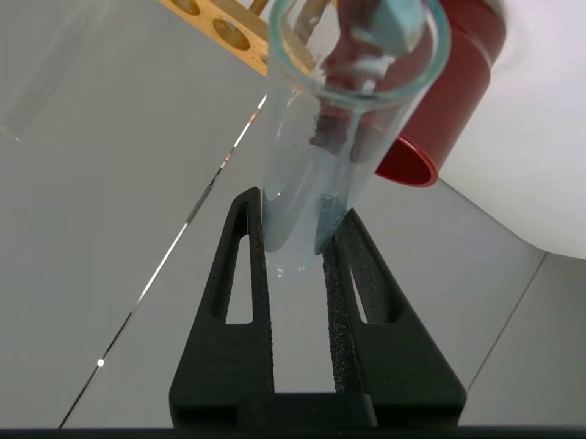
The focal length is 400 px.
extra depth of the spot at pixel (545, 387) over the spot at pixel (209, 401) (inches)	19
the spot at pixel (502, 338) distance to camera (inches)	21
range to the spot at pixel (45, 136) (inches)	14
